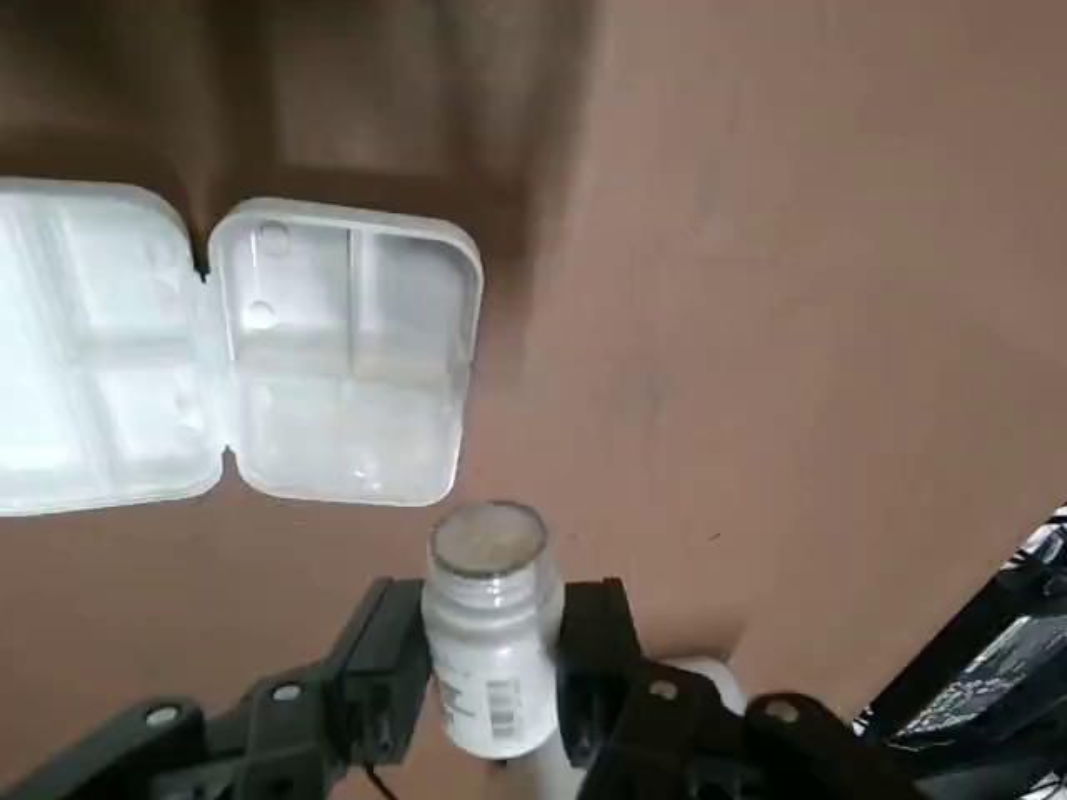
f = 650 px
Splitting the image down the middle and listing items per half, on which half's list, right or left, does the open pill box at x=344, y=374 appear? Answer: left
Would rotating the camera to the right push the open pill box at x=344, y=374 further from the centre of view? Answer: yes
